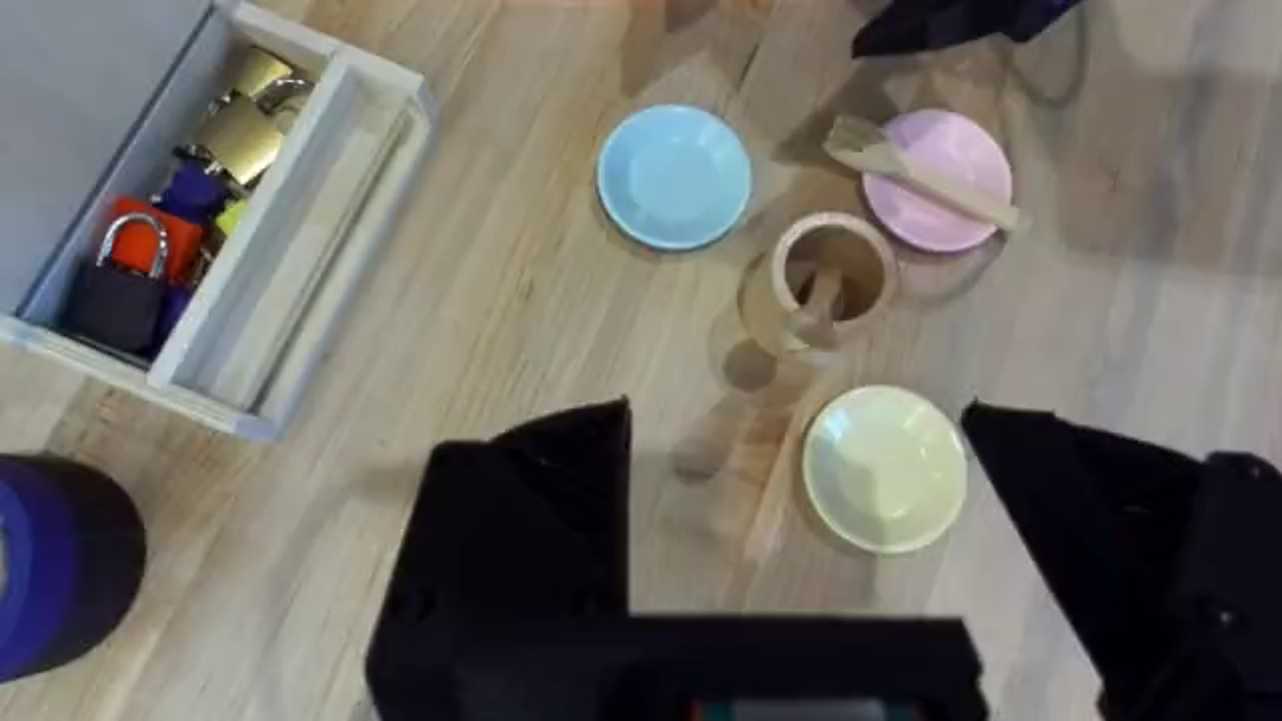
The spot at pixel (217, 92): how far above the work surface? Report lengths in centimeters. 2.0
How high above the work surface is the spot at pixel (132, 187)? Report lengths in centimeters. 2.9
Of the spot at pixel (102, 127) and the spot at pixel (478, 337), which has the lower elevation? spot at pixel (478, 337)
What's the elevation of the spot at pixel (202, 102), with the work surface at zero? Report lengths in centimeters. 2.3
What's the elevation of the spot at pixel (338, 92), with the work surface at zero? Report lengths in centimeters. 3.8
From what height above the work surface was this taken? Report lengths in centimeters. 35.3
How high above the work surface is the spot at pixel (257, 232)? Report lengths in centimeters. 3.8
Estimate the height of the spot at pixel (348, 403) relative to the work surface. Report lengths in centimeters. 0.0
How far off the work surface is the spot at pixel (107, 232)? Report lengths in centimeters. 3.4
